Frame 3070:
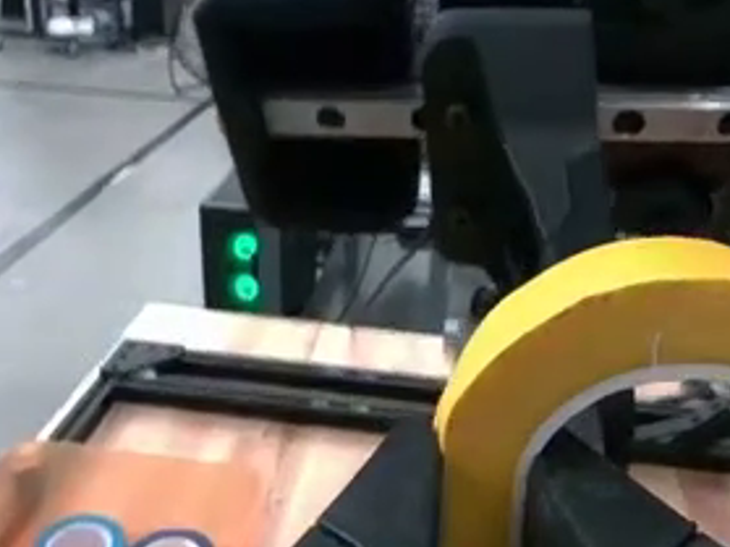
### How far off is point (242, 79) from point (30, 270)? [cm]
Close to 302.4 cm.

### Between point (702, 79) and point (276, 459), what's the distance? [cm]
It comes to 59.5 cm.

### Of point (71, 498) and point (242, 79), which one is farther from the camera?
The farther one is point (71, 498).

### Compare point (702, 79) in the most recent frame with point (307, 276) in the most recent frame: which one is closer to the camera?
Point (702, 79) in the most recent frame is the nearer one.

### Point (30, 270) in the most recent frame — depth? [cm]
The camera is 297.1 cm from point (30, 270) in the most recent frame.

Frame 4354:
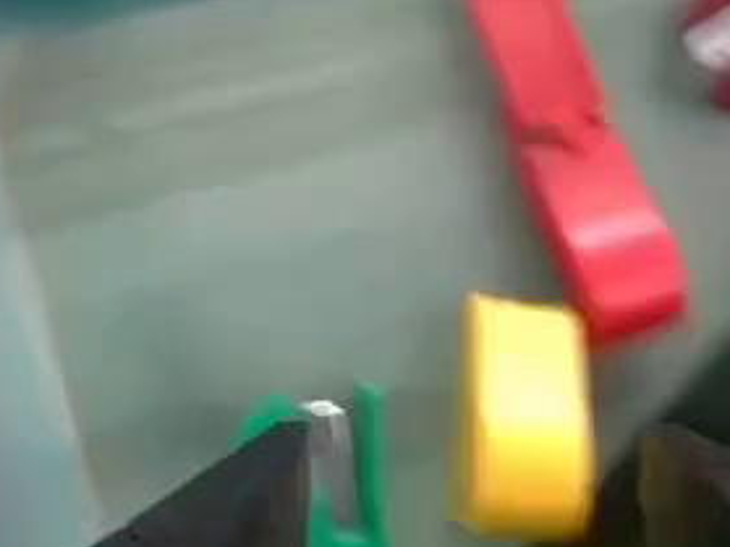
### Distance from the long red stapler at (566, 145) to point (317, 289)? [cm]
Around 5.1 cm, point to point.

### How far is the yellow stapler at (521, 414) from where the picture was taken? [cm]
Roughly 12.8 cm.

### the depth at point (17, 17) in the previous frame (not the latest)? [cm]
That's 569.0 cm.

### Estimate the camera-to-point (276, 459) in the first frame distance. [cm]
I'd say 70.5 cm.

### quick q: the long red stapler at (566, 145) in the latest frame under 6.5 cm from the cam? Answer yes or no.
No.

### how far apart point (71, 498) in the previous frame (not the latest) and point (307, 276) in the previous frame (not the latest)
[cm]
About 180.5 cm.

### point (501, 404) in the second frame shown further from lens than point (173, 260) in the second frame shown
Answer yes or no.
No.

